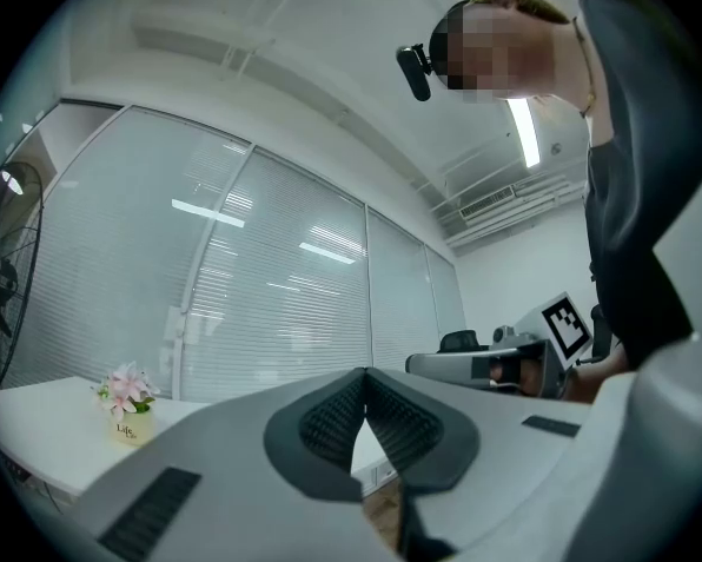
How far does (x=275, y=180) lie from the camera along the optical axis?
1067mm

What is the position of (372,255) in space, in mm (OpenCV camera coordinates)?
(181, -217, 1456)

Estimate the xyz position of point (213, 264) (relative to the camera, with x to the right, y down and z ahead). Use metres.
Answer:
(-0.652, -0.077, 0.728)

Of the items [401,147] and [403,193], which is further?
[403,193]

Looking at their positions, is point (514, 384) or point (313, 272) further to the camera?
point (313, 272)

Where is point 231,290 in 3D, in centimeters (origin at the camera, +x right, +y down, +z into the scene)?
(-56.5, 4.5, 75.5)

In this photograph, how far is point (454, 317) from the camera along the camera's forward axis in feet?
7.09

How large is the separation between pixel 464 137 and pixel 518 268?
6.680 feet

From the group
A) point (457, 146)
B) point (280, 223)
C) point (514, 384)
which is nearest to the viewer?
point (514, 384)

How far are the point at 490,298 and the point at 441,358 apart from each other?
295.3cm

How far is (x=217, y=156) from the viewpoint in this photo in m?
0.82

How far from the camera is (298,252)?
3.408 feet

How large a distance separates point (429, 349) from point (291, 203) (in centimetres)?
174.4

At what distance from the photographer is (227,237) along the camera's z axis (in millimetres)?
801

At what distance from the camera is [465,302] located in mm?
2515

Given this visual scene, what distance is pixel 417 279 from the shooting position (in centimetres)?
180.0

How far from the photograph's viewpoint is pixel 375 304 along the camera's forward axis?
4.280ft

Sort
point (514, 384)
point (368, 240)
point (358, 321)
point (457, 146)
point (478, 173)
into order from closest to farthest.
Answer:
point (514, 384) → point (358, 321) → point (368, 240) → point (457, 146) → point (478, 173)

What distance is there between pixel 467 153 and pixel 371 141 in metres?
1.32

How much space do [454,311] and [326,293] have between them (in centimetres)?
198.3

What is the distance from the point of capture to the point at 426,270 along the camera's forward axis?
201.3cm

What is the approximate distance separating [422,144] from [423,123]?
0.28 meters

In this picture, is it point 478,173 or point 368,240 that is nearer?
point 368,240
